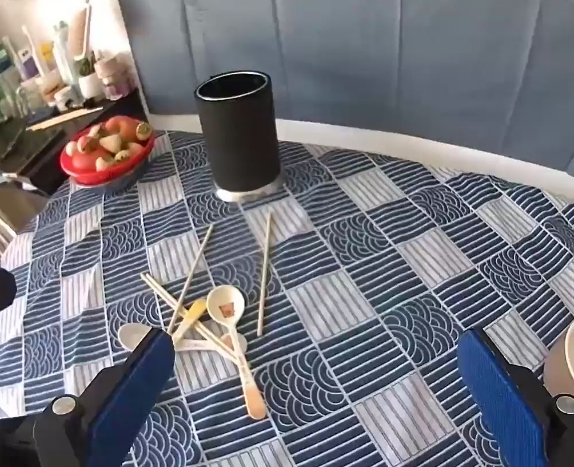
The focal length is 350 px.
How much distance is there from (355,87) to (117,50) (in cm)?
56.4

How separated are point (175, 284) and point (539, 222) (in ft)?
1.66

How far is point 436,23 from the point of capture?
0.42m

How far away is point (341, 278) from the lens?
400 mm

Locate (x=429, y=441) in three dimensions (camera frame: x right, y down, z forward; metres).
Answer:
(0.125, 0.189, 0.259)

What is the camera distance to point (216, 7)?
1.739ft

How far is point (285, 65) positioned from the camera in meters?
0.57

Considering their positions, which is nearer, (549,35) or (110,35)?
(549,35)

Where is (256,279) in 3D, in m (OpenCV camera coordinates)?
(-0.035, 0.054, 0.410)

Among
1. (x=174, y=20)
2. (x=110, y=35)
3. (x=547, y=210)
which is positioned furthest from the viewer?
(x=110, y=35)

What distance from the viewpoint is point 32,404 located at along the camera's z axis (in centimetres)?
30.2

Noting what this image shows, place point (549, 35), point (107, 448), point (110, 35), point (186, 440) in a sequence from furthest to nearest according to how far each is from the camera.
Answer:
point (110, 35)
point (549, 35)
point (186, 440)
point (107, 448)

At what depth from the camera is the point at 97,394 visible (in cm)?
7.5

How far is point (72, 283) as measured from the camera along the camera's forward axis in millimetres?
429

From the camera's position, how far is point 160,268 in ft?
1.43

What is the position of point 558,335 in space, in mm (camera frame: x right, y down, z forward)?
(307, 118, 301)

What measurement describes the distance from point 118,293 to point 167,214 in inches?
5.77

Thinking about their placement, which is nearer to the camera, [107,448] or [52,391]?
[107,448]

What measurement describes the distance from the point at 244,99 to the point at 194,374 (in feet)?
1.05

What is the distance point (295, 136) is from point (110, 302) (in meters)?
0.45

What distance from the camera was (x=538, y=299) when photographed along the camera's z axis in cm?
34.0

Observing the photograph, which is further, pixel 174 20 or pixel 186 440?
pixel 174 20

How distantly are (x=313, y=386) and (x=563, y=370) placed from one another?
0.791ft
